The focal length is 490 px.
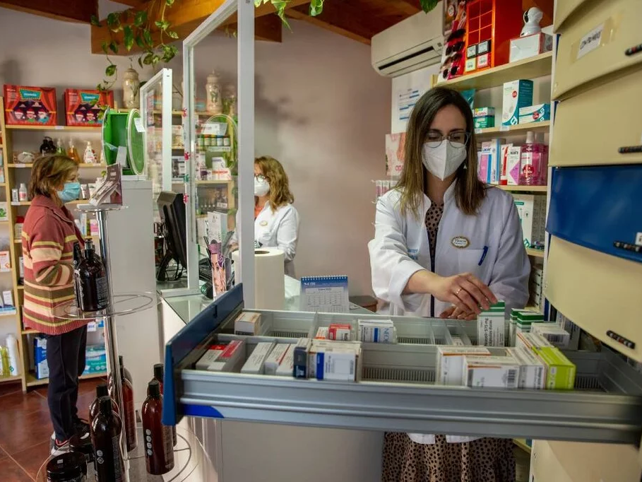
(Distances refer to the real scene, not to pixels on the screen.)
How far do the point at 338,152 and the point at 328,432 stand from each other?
451cm

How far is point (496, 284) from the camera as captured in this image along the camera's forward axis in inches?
65.5

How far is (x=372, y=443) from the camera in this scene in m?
1.87

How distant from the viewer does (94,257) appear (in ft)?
5.30

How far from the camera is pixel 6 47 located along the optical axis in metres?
4.53

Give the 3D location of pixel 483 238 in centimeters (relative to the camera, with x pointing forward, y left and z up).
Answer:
(171, -56, 1)

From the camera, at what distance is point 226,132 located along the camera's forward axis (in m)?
2.59

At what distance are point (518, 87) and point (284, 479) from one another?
246cm

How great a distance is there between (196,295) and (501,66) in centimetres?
223

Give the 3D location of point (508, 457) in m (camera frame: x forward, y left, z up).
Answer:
(1.44, -0.55, -0.63)

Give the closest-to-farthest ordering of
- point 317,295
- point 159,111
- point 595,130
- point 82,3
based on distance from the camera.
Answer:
point 595,130 → point 317,295 → point 159,111 → point 82,3

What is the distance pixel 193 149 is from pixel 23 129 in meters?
2.93

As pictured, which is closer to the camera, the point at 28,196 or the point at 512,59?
the point at 512,59

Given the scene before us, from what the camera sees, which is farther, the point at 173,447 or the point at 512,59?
the point at 512,59

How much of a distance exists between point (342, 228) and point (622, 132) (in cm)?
535

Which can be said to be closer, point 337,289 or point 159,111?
point 337,289

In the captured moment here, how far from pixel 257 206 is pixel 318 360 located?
3.88 meters

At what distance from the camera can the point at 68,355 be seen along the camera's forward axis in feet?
10.8

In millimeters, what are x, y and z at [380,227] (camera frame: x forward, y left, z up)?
(1707, -205, 45)

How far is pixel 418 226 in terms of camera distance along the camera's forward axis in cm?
171

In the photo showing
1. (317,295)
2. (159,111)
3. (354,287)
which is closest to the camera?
(317,295)

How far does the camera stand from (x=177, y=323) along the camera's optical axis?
2.39m

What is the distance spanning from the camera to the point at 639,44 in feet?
2.32
